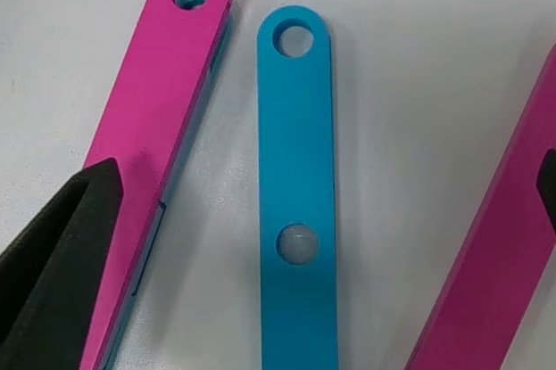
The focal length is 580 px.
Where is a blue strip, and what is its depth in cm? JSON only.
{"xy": [294, 79], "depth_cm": 14.3}
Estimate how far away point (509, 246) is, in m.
0.13
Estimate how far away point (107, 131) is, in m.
0.14
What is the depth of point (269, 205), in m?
0.14
